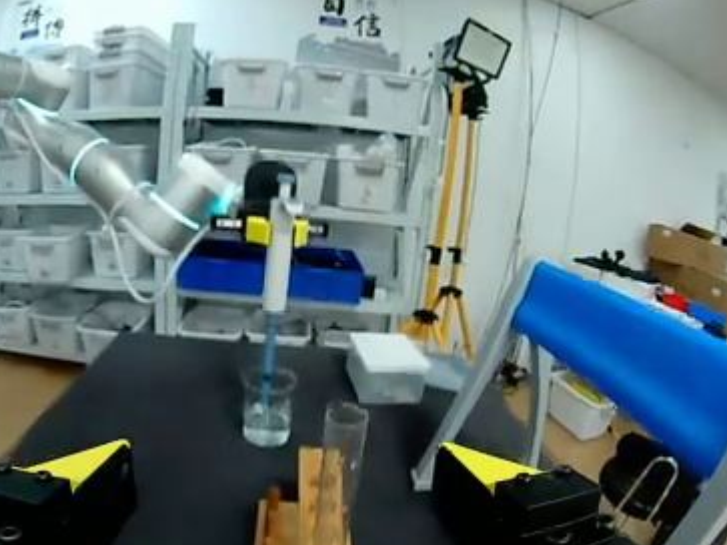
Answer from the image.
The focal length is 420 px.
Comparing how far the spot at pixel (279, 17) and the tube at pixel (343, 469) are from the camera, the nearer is the tube at pixel (343, 469).
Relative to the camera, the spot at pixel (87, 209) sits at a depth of 2.0 m.
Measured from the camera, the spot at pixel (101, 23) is 1.9 m away.
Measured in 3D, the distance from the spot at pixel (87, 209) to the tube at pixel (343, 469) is 2.5 m.
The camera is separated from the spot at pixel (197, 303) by 2.2 m.
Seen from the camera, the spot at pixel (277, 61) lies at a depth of 1.7 m.
